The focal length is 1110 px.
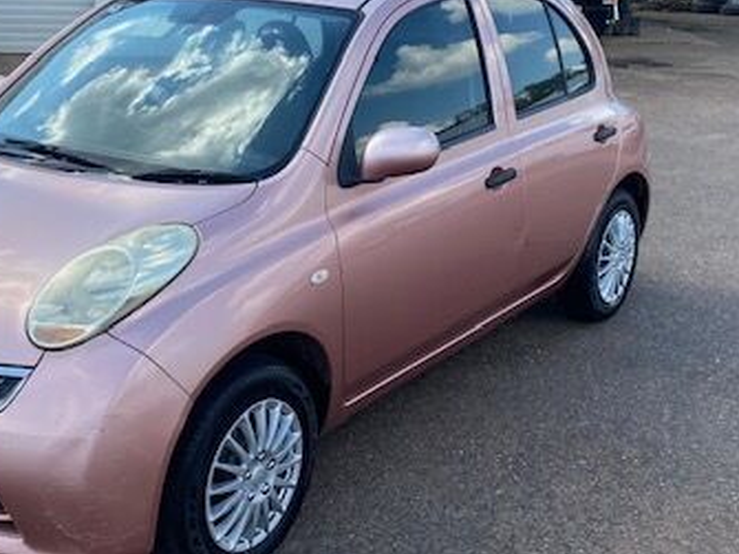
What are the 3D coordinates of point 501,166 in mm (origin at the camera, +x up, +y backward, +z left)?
(395, -4039, -468)

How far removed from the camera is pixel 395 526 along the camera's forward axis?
338cm

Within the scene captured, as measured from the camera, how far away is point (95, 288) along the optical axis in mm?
2747

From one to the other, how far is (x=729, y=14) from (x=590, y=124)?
20.5 meters

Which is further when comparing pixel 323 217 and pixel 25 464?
pixel 323 217

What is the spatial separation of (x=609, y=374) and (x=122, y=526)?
8.16 ft

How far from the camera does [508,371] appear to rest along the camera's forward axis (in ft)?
15.0

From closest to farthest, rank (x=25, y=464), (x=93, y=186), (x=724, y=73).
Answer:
(x=25, y=464)
(x=93, y=186)
(x=724, y=73)

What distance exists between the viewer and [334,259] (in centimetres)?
321

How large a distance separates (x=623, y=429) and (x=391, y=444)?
0.86m

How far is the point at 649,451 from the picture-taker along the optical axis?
13.0 feet

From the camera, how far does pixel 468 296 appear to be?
3.95 meters

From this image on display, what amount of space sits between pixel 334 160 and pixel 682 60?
13499mm

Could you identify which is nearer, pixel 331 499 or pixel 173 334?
pixel 173 334

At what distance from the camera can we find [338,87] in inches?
135

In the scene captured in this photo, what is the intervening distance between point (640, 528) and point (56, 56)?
8.46 ft

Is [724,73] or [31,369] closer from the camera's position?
[31,369]

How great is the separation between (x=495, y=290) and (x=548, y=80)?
972mm

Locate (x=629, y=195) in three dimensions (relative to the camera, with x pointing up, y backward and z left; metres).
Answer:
(0.38, -5.25, -1.18)

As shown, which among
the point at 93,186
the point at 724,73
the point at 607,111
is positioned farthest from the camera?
the point at 724,73

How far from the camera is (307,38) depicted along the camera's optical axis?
360cm

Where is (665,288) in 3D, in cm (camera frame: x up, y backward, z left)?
(-5, -578, -147)

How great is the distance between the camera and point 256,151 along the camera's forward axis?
10.8 feet
